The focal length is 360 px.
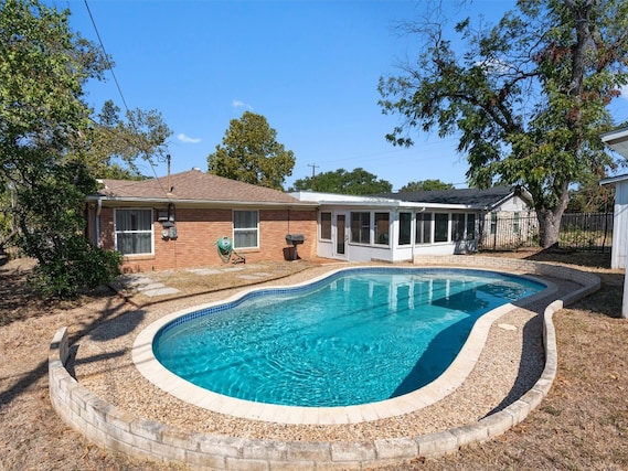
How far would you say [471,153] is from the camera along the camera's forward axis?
57.7ft

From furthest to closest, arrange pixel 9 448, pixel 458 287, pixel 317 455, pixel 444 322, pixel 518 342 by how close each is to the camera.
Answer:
pixel 458 287, pixel 444 322, pixel 518 342, pixel 9 448, pixel 317 455

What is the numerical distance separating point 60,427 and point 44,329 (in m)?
3.55

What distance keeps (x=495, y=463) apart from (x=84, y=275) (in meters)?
8.37

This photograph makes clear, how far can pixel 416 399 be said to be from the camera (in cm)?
398

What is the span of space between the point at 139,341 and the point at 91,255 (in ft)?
11.1

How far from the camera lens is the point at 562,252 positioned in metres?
15.2

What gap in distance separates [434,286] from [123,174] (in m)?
25.9

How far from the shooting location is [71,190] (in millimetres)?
7406

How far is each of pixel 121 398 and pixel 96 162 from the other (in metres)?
18.7

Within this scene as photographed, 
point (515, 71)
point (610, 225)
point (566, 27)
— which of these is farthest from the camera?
point (610, 225)

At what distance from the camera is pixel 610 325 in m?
5.78

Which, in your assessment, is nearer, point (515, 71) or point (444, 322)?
point (444, 322)

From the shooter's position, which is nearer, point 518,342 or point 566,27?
point 518,342

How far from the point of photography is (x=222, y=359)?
6.00m

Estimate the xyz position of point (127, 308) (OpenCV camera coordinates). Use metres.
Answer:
(-4.03, 1.58, 7.76)

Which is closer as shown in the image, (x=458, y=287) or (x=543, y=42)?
(x=458, y=287)

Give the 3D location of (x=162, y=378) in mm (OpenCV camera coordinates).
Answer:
(-1916, 1819, 4544)

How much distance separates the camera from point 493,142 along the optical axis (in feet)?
57.3

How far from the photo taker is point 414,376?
5.32m

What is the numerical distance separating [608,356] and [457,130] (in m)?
15.6

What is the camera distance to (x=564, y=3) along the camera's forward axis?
15.0 m

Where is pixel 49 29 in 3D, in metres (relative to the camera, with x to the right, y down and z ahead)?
(-5.05, -3.94, 6.87)
